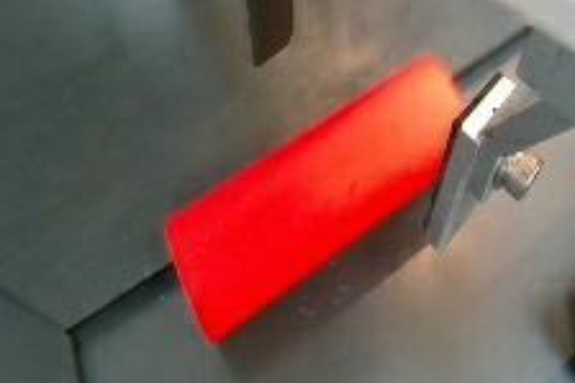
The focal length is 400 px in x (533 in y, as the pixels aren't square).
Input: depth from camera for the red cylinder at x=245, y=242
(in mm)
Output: Approximately 176 millimetres.
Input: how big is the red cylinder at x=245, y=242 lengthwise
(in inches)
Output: 5.8 inches.
